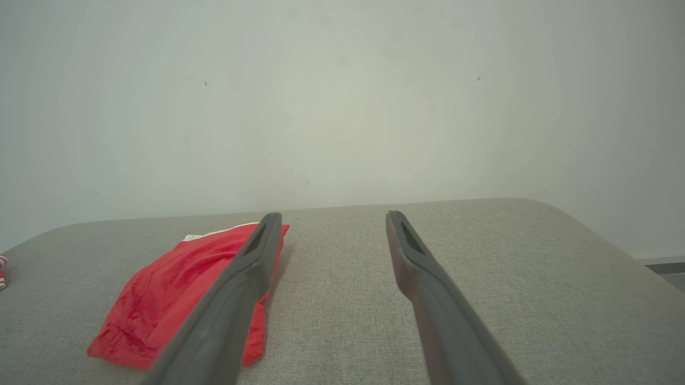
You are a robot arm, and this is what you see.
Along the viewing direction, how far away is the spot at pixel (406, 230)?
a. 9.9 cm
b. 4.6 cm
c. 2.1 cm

a

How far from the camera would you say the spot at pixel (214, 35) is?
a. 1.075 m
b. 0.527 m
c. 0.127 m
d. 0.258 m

b

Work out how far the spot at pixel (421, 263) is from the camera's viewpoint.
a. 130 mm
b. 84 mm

b

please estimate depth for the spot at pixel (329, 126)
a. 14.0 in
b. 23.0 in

b

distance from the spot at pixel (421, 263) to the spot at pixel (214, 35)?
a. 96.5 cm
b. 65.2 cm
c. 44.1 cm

b

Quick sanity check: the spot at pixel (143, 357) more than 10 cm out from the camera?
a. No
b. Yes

b

